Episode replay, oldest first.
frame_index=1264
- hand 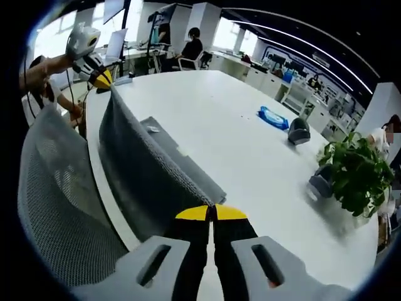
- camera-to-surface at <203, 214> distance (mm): 86
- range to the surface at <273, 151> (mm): 447
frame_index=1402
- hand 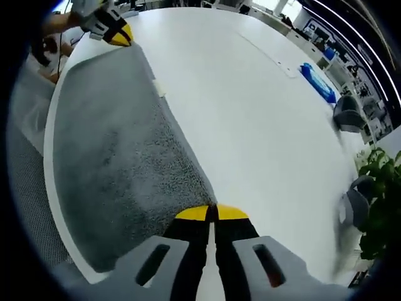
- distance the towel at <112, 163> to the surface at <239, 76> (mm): 232
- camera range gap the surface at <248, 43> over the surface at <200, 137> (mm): 146
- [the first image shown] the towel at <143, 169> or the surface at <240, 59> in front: towel at <143, 169>
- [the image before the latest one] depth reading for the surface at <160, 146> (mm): 351
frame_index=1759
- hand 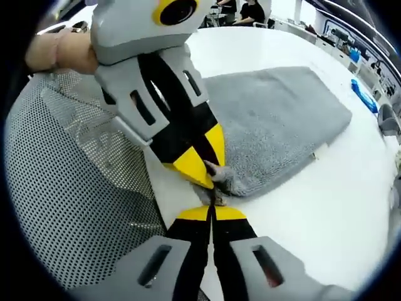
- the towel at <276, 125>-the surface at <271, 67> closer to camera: towel at <276, 125>
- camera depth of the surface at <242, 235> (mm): 62
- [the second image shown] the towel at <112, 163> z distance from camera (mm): 110
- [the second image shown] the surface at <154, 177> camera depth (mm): 115
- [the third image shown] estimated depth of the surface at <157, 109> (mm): 85
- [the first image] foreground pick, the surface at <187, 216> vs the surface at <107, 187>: surface at <187, 216>
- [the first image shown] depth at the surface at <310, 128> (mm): 756
